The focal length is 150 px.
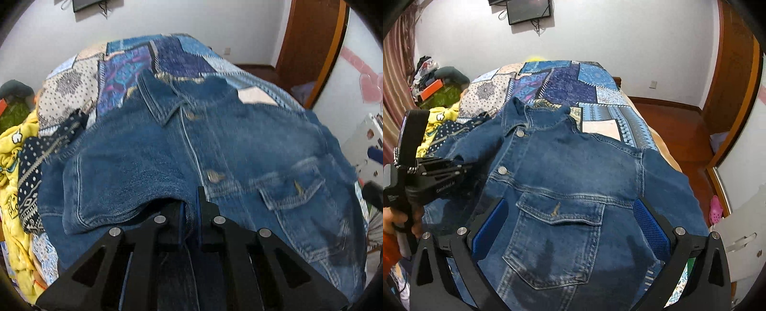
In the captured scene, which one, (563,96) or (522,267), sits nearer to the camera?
(522,267)

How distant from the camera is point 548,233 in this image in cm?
18.5

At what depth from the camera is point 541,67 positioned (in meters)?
0.647

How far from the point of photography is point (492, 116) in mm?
533

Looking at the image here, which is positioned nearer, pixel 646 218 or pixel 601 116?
pixel 646 218

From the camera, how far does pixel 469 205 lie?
0.693 feet

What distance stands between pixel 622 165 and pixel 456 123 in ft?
1.996

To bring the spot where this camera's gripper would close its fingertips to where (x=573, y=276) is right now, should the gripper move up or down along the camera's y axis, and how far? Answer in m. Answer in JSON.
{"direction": "down", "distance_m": 0.098}

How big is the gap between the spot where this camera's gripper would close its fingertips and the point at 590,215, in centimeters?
8.7

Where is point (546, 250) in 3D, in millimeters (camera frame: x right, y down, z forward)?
(-30, 118, 163)

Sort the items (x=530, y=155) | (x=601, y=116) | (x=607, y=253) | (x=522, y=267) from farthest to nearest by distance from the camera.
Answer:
(x=601, y=116), (x=530, y=155), (x=607, y=253), (x=522, y=267)

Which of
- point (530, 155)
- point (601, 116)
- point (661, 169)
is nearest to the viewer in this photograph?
point (661, 169)

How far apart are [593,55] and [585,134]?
1.276 m

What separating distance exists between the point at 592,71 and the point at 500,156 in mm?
612

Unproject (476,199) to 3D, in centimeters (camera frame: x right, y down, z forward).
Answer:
(-16.5, 7.2, 21.8)

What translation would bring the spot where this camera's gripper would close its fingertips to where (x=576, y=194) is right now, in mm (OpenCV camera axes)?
(10, 20, 100)

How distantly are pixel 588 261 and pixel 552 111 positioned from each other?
335 millimetres

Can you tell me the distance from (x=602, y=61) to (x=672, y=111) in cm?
101.7

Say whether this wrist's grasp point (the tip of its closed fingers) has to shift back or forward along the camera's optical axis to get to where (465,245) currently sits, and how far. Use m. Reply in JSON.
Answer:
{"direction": "back", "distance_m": 0.077}

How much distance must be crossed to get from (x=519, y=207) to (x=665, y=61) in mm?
1800

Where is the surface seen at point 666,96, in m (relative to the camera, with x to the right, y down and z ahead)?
(1.189, -0.758, 1.405)

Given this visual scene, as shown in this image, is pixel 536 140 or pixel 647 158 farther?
pixel 536 140

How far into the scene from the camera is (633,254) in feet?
0.499

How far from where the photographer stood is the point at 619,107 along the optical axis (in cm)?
48.2

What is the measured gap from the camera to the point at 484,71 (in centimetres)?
123.3

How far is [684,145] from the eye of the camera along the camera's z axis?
1.039 meters

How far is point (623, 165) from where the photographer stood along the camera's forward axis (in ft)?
0.832
